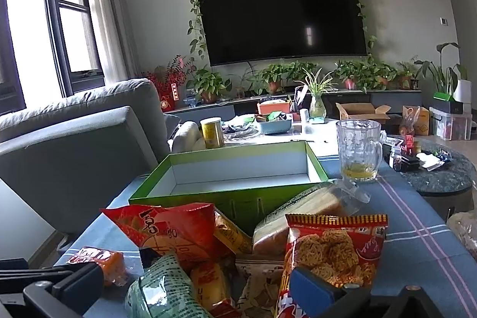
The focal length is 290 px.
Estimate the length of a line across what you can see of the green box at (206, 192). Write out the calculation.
Physical size ≈ 25.4 cm
Opposite edges: (129, 199), (313, 184)
Size in the image = √((313 − 129)² + (199 − 184)²) = 185 px
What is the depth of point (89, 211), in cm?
98.1
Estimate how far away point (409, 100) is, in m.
2.140
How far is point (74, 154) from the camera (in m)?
0.748
